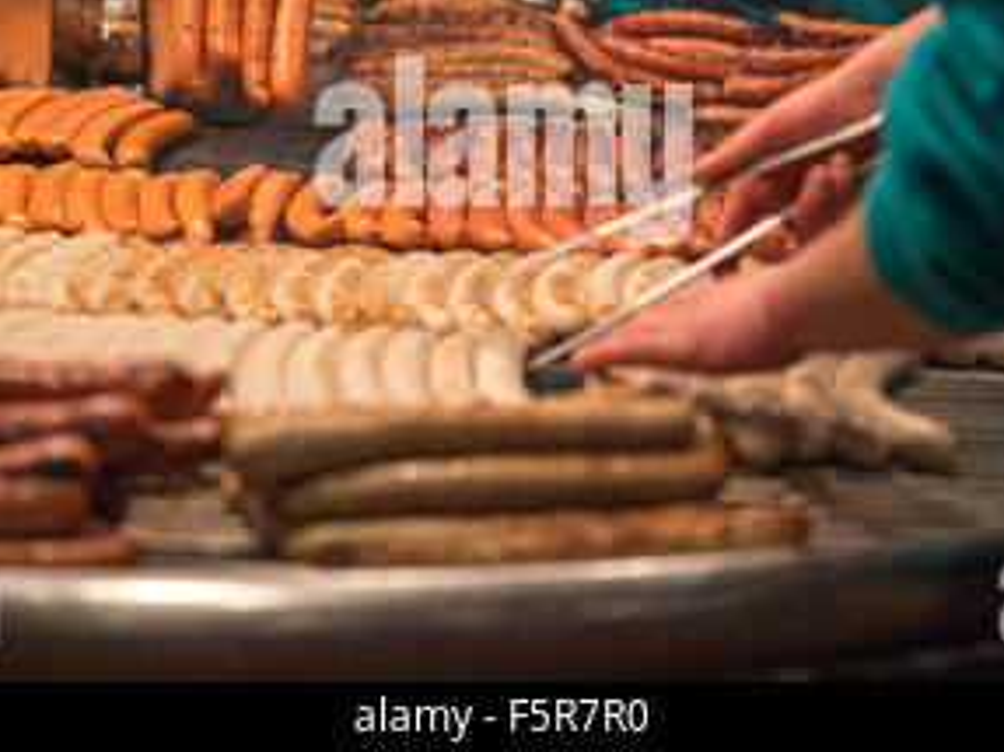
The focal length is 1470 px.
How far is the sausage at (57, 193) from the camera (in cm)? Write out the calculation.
Edges: (53, 165), (53, 230)
Actual size ≈ 15.1 cm
Size in pixels = 230 - 165 = 65 px
Depth = focal length × actual size / size in pixels = 1470 × 15.1 / 65 = 341.5 cm
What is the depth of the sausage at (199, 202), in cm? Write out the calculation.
Edges: (197, 170), (193, 241)
Actual size ≈ 16.5 cm
Size in pixels = √((197 - 193)² + (241 - 170)²) = 71 px
Depth = focal length × actual size / size in pixels = 1470 × 16.5 / 71 = 341.6 cm
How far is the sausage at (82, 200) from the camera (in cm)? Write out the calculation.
Edges: (83, 168), (83, 232)
Actual size ≈ 14.9 cm
Size in pixels = 232 - 168 = 64 px
Depth = focal length × actual size / size in pixels = 1470 × 14.9 / 64 = 342.2 cm
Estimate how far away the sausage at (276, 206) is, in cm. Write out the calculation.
Edges: (288, 171), (251, 241)
Actual size ≈ 18.4 cm
Size in pixels = √((288 - 251)² + (241 - 171)²) = 79 px
Depth = focal length × actual size / size in pixels = 1470 × 18.4 / 79 = 342.4 cm
